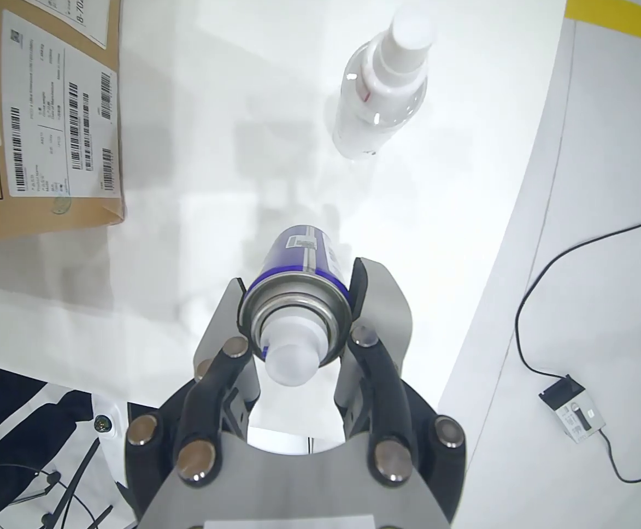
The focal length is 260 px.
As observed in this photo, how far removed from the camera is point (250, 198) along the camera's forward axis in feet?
0.747

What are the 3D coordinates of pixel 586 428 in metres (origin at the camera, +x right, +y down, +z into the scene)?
(0.919, 0.562, 0.856)

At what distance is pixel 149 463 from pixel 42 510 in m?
2.175

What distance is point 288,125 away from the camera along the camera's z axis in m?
0.212

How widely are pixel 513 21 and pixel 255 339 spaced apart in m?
0.293

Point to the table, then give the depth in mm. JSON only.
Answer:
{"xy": [228, 78], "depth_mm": 203}

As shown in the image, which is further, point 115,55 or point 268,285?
point 115,55

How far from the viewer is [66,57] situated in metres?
0.152

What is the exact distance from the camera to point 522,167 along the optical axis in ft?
0.710

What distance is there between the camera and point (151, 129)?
0.704ft

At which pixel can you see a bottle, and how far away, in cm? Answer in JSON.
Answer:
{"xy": [381, 89], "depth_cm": 10.3}

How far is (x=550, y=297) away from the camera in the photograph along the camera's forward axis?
0.817 m

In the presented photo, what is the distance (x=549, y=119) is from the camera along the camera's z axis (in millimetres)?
704

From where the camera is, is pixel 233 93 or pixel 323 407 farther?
pixel 323 407

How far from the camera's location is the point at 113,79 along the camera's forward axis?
0.195 m

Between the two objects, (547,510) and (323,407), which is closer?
(323,407)

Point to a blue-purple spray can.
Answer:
(304, 261)

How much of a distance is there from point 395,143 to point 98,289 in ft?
1.043

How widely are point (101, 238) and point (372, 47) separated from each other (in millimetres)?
279

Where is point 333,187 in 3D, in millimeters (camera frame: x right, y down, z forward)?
(10, -62, 223)
